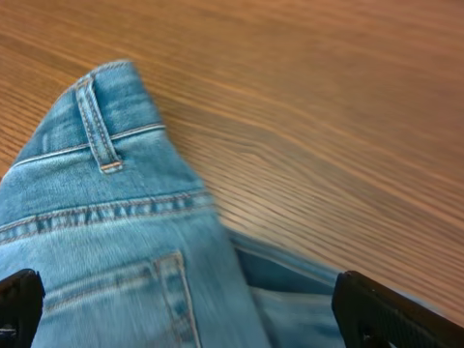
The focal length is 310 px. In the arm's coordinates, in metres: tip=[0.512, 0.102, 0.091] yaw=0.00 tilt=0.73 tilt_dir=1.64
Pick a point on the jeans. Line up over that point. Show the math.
Jeans: at (159, 280)
Spot straight below the gripper: (196, 280)
Gap right in the image: about -0.019 m
Gap up in the image: about 0.000 m
Image right, in the arm's axes = (cos(yaw), sin(yaw)) = (cos(0.00), sin(0.00)) = (1.000, 0.000)
Image up, in the arm's axes = (-sin(yaw), cos(yaw)) = (0.000, 1.000)
Move = gap right * image right + gap up * image up = -0.019 * (1.000, 0.000) + 0.000 * (0.000, 1.000) = (-0.019, 0.000) m
New position = tip + move = (0.512, 0.102) + (-0.019, 0.000) = (0.493, 0.102) m
Length of the move = sqrt((-0.019)^2 + 0.000^2) = 0.019 m
Lined up before the move (within 0.02 m)? 0.019 < 0.02, so yes
